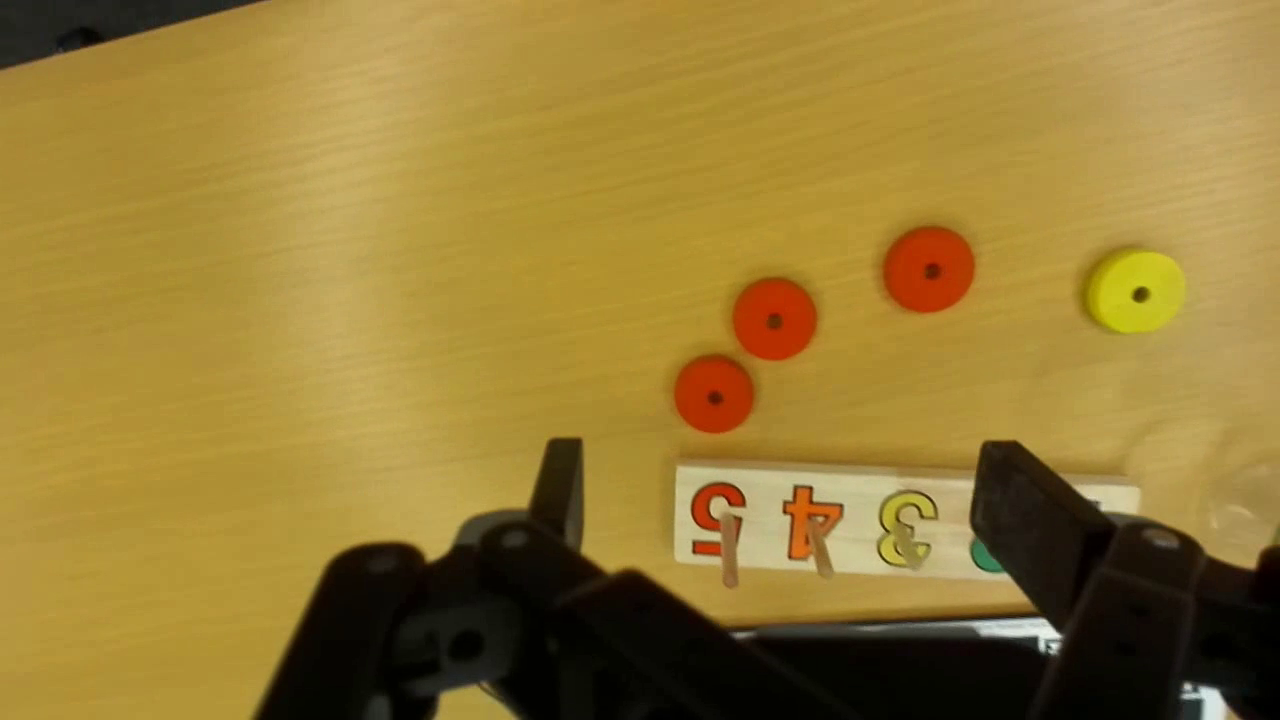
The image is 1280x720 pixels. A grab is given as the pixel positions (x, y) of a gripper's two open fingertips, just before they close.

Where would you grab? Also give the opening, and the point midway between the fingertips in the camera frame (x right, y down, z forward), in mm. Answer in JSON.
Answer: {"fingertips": [[700, 301], [845, 330]], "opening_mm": 67, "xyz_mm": [59, -22, 334]}

